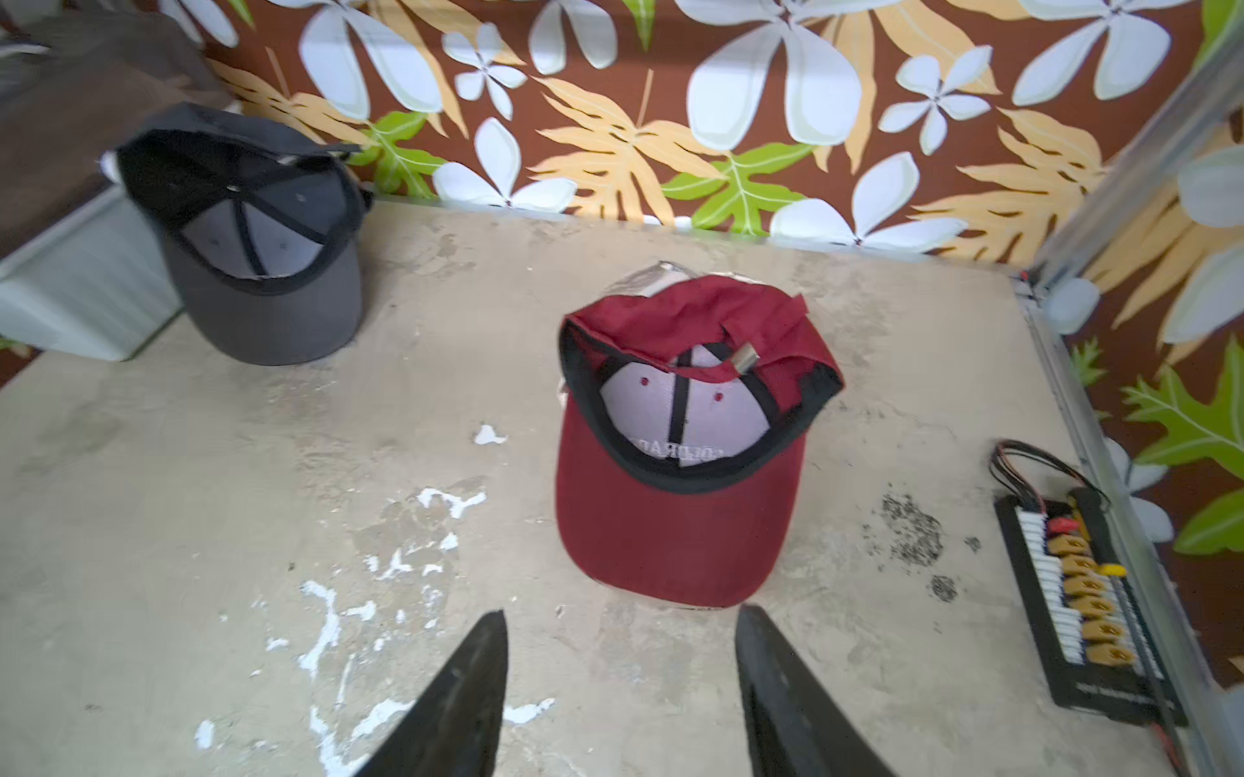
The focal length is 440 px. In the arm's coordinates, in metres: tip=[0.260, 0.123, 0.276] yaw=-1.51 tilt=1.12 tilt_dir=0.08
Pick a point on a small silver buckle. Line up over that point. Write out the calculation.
Small silver buckle: pixel (745, 357)
Going straight down, the gripper lands at: (638, 712)
Error right in the picture ≈ 0.088 m
Error up in the picture ≈ 0.206 m
Picture right, in the arm's axes = (cos(yaw), sin(yaw)) = (cos(-1.51), sin(-1.51)) = (0.061, -0.998)
Picture up, in the arm's axes = (-sin(yaw), cos(yaw)) = (0.998, 0.061)
Move = error right * picture right + error up * picture up = 0.088 * (0.061, -0.998) + 0.206 * (0.998, 0.061) = (0.211, -0.075) m
New position = tip + move = (0.260, 0.123) + (0.211, -0.075) = (0.471, 0.048) m
Length of the move = sqrt(0.211^2 + (-0.075)^2) = 0.224 m
Lined up before the move (within 0.02 m)? 0.224 >= 0.02, so no
